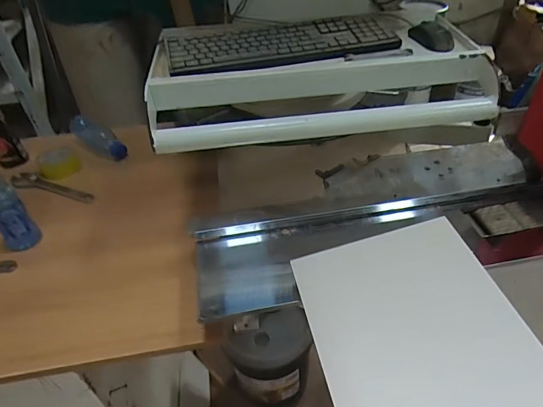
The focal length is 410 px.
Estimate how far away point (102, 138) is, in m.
1.083
